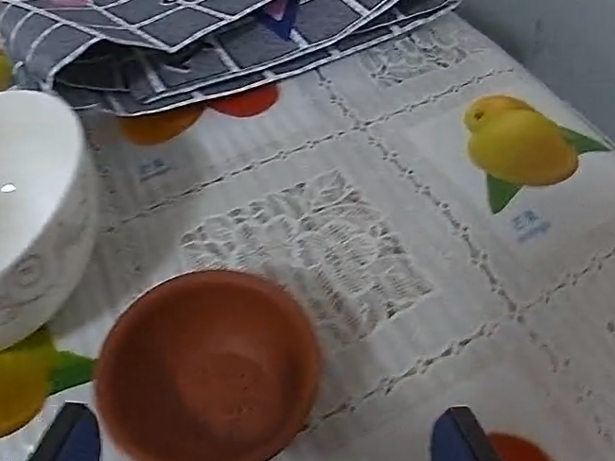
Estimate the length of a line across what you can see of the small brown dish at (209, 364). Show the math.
Physical size ≈ 7.0 cm
Opposite edges: (96, 374), (319, 374)
Size in the image = 319 - 96 = 223 px
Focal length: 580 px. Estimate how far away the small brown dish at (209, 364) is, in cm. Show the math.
Distance = focal length * physical size / size in the image = 580 * 7.0 / 223 = 18.2 cm
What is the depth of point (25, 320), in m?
0.194
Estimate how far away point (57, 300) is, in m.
0.205
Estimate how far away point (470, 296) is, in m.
0.202
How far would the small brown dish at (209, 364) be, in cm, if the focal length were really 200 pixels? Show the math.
Distance = focal length * physical size / size in the image = 200 * 7.0 / 223 = 6.3 cm
